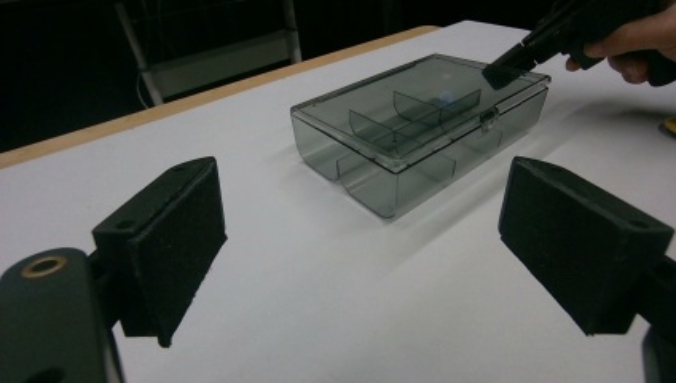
Report the depth value at the spot at pixel column 104, row 235. I need it in inches. 2.5
Answer this for the image: the spot at pixel column 209, row 96 closer to the camera than the spot at pixel column 64, row 222? (yes/no) No
Which is more close to camera, the spot at pixel column 48, row 286 or the spot at pixel column 314, row 260? spot at pixel column 48, row 286
Tell me if the spot at pixel column 372, row 166 is farther away than the spot at pixel column 322, row 101. (yes/no) No
